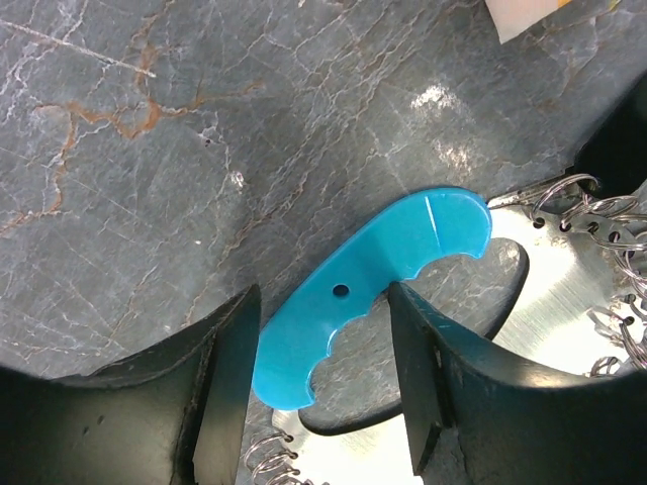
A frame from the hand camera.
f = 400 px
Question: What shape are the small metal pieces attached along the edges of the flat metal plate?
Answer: They are round, open loops like rings.

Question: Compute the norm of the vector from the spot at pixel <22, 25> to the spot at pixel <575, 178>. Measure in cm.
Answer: approx. 18.7 centimetres

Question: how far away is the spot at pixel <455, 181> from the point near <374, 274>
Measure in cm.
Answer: approx. 4.3 centimetres

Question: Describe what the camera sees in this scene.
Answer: Two black gripper fingers reach in from the bottom edge toward a flat metal piece with a bright blue grip and many small metal rings. It lies on a dark grey, stone-like surface with pale veins and rusty brown streaks. A black object is partly visible at the right edge, and a pale item pokes in at the top right.

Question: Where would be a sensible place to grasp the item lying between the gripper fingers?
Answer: Grasp it by its blue grip, keeping the fingers clear of the dangling metal rings.

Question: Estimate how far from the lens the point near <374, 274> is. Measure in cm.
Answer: approx. 14.5 centimetres

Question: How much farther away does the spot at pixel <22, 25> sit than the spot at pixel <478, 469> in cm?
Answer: approx. 5.6 centimetres

